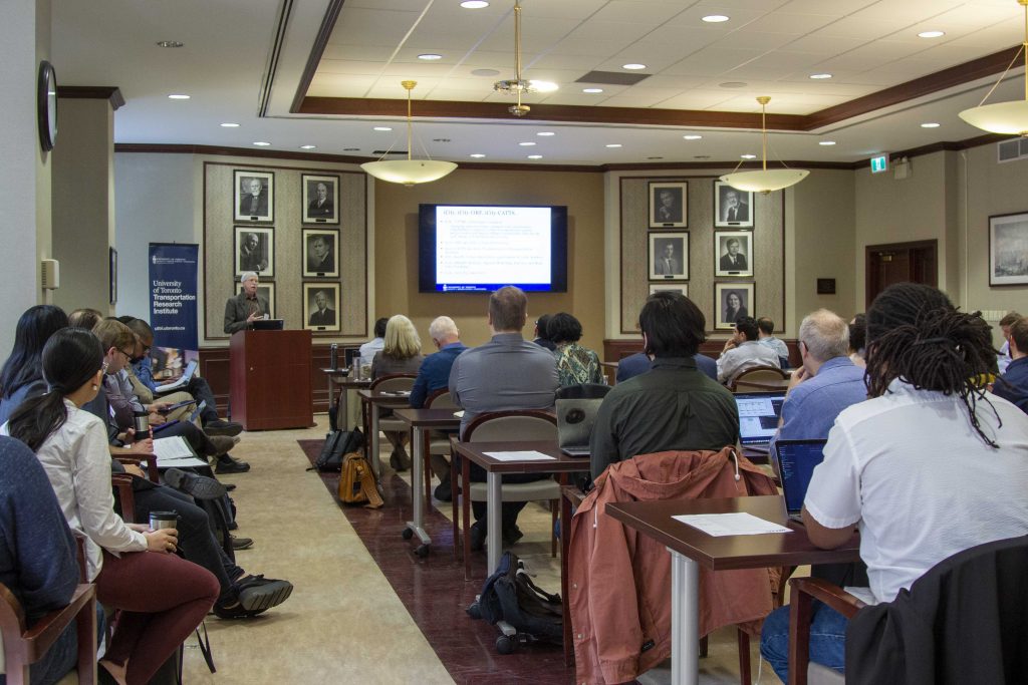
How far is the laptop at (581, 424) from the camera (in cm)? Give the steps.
Opposite edges: (578, 398), (578, 456)
Physical size ≈ 23.0 cm
Size in pixels = 456 - 398 = 58 px
Focal length ≈ 1010 px
Depth = focal length × physical size / size in pixels = 1010 × 23.0 / 58 = 400.5 cm
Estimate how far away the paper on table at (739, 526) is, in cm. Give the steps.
Opposite edges: (672, 516), (791, 530)
Physical size ≈ 30.8 cm
Size in pixels = √((791 - 672)² + (530 - 516)²) = 120 px
Depth = focal length × physical size / size in pixels = 1010 × 30.8 / 120 = 259.2 cm
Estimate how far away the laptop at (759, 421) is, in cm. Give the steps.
Opposite edges: (760, 392), (760, 450)
Physical size ≈ 25.0 cm
Size in pixels = 450 - 392 = 58 px
Depth = focal length × physical size / size in pixels = 1010 × 25.0 / 58 = 435.3 cm
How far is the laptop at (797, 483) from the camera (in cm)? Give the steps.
Opposite edges: (795, 440), (798, 518)
Physical size ≈ 20.9 cm
Size in pixels = √((798 - 795)² + (518 - 440)²) = 78 px
Depth = focal length × physical size / size in pixels = 1010 × 20.9 / 78 = 270.6 cm
